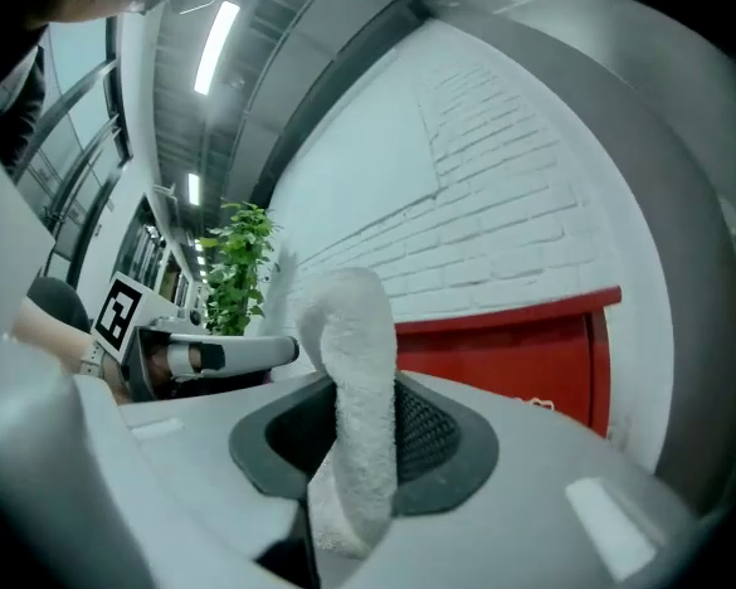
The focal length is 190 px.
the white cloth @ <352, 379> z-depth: 8.2 centimetres.
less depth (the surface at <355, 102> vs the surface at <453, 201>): The surface at <453, 201>.
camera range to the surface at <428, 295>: 51.4 centimetres.
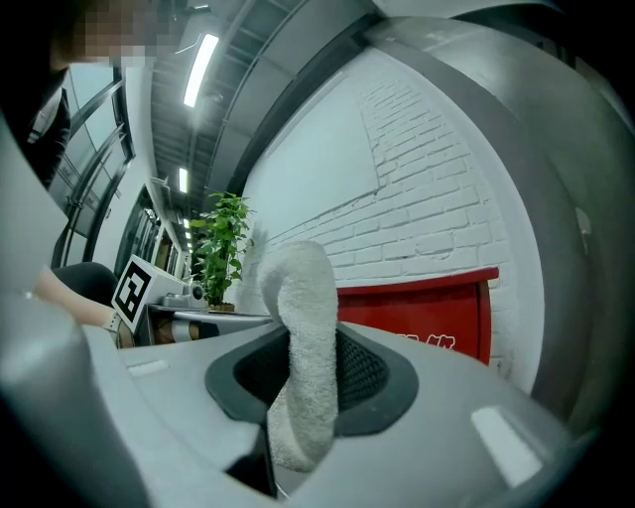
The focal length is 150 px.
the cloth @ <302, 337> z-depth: 7.8 centimetres.
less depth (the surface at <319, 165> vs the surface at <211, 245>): The surface at <319, 165>.
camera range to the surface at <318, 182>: 90.2 centimetres.
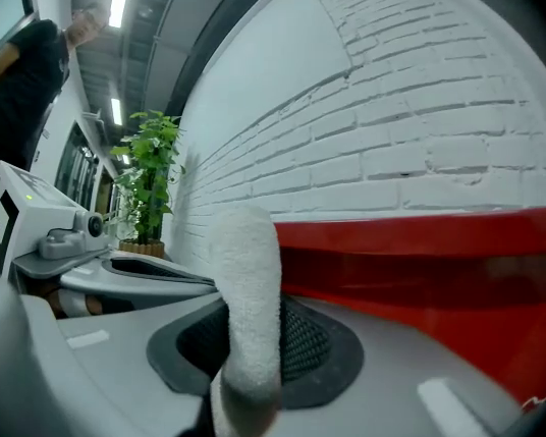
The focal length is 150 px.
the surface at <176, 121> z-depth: 280.0 centimetres.
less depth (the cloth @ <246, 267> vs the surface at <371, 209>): The cloth @ <246, 267>.
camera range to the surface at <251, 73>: 65.2 centimetres.
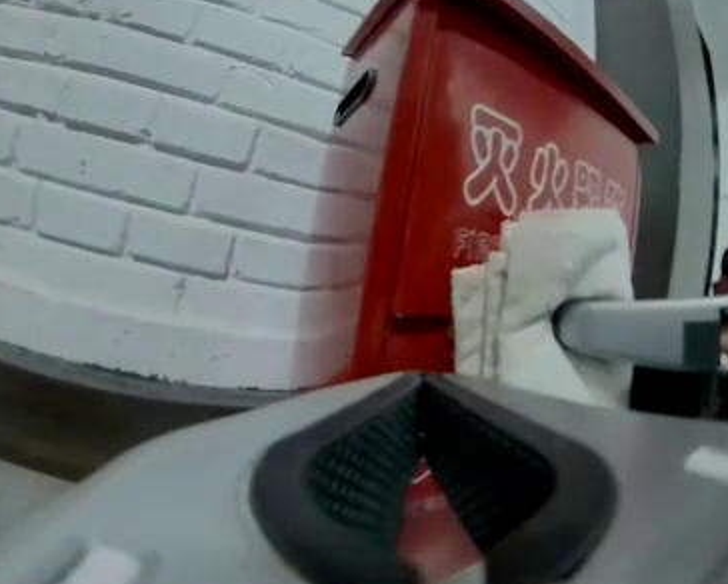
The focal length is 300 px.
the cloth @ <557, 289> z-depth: 12.9 centimetres.
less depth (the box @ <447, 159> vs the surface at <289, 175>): The box @ <447, 159>.
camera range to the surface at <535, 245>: 13.2 centimetres.
